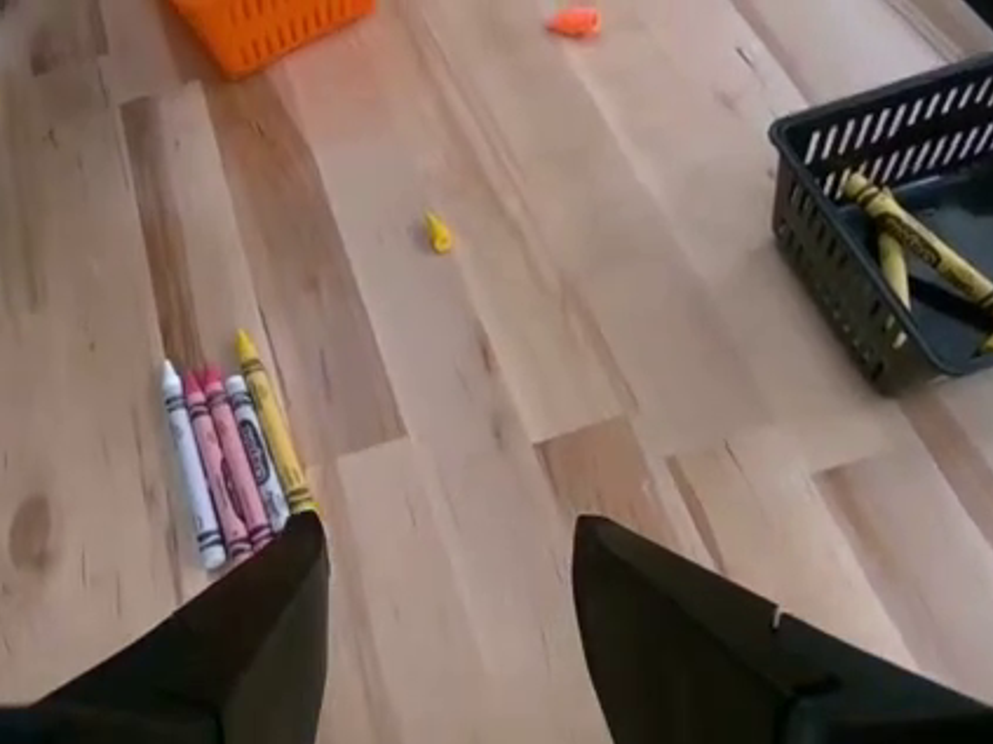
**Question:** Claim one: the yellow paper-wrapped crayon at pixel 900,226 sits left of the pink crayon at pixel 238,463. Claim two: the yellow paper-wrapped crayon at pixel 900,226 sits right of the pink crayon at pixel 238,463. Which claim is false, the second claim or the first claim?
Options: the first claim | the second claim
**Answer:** the first claim

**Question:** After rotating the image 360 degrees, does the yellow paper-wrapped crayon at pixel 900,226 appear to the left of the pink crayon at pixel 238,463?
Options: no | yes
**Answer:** no

